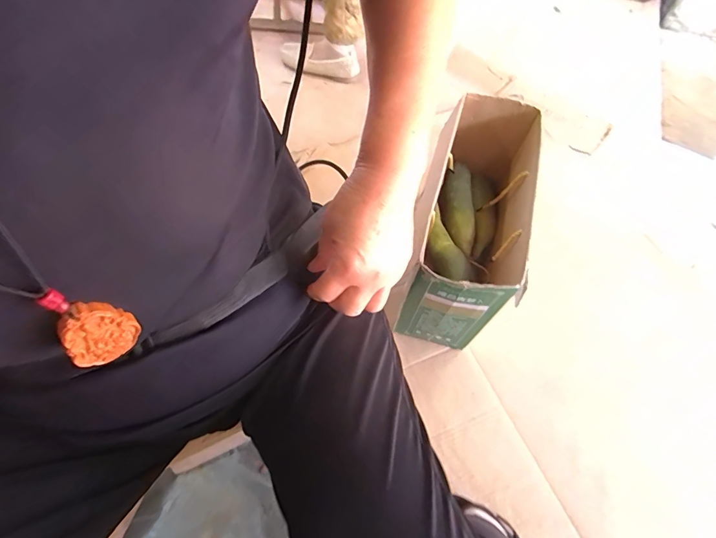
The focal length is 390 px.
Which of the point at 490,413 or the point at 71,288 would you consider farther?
the point at 490,413

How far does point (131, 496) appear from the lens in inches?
13.53

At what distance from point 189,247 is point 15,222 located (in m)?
0.084

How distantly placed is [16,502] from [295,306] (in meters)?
0.246

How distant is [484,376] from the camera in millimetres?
710

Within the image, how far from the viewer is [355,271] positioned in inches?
11.60

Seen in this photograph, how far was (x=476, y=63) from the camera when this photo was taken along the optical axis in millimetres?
1223

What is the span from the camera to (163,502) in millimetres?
587

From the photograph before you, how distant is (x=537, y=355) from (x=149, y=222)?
2.394ft

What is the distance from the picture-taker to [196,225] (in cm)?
21.6

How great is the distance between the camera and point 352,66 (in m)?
1.100

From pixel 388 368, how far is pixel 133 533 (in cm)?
51.1

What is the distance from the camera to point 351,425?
0.976 feet

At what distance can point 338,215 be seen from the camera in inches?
11.70

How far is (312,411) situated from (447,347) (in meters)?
0.448

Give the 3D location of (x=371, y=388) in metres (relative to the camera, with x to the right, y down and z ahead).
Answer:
(0.011, 0.096, 0.312)

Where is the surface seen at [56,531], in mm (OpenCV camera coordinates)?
(-233, 203, 301)

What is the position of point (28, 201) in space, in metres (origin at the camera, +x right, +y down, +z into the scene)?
(-0.127, -0.026, 0.150)

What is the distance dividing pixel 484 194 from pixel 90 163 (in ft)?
2.339

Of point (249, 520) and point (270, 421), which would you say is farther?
point (249, 520)

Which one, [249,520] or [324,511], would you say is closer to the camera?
[324,511]

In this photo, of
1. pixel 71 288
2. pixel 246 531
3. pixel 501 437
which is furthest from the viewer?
pixel 501 437

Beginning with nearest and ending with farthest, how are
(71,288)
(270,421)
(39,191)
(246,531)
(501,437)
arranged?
1. (39,191)
2. (71,288)
3. (270,421)
4. (246,531)
5. (501,437)
